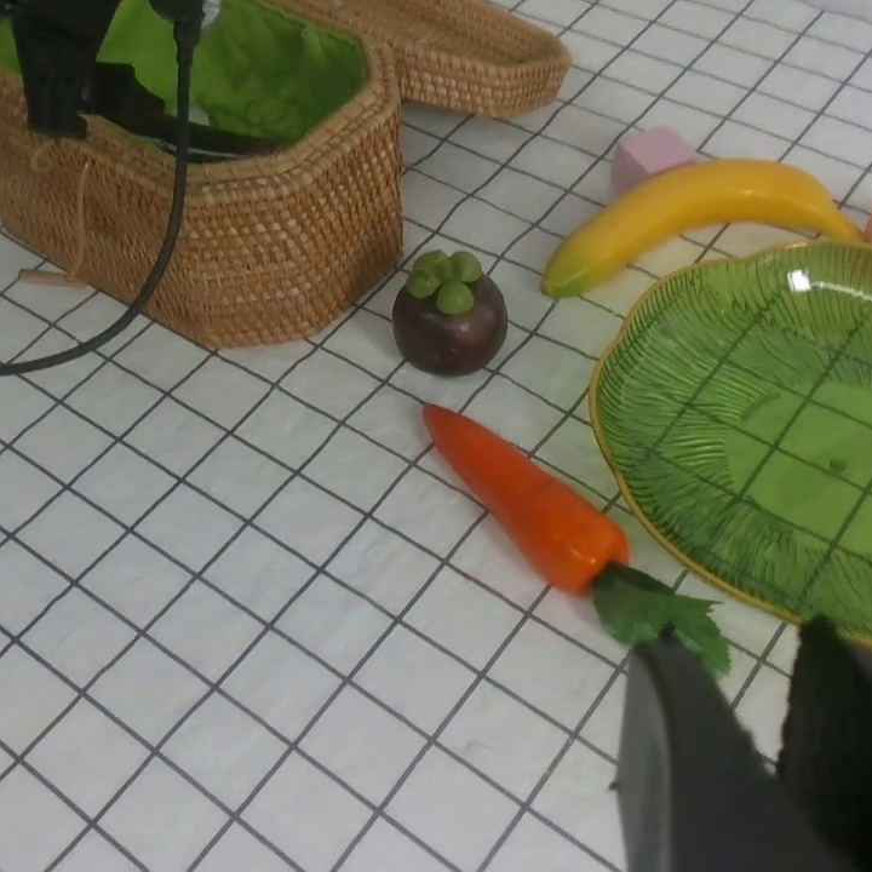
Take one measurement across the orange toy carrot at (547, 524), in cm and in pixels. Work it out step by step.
Real size ≈ 19.1 cm
Edges: (425, 425), (726, 671)
Size in pixels = sqrt((726 - 425)^2 + (671 - 425)^2) = 389 px
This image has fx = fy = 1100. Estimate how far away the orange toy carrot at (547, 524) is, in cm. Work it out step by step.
Distance = focal length * real size / size in pixels = 1100 * 19.1 / 389 = 54.0 cm
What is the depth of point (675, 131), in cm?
68.9
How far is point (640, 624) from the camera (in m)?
0.495
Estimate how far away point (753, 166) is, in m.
0.661
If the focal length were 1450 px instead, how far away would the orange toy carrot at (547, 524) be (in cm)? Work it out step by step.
Distance = focal length * real size / size in pixels = 1450 * 19.1 / 389 = 71.2 cm
